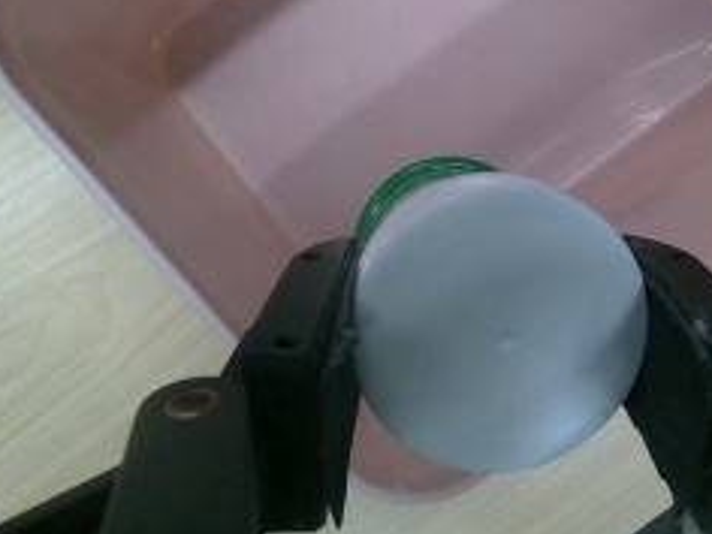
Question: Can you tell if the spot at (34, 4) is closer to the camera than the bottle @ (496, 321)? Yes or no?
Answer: No.

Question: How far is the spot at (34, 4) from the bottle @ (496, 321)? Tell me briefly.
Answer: Measured point to point, the spot at (34, 4) and the bottle @ (496, 321) are 12.5 centimeters apart.

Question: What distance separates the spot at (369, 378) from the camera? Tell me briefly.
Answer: The estimated depth of the spot at (369, 378) from the camera is 9.1 centimeters.

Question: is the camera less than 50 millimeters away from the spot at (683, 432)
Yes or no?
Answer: No.

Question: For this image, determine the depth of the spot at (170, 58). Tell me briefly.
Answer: In this image, the depth of the spot at (170, 58) is roughly 25.1 centimeters.

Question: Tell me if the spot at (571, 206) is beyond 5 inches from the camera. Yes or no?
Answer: No.

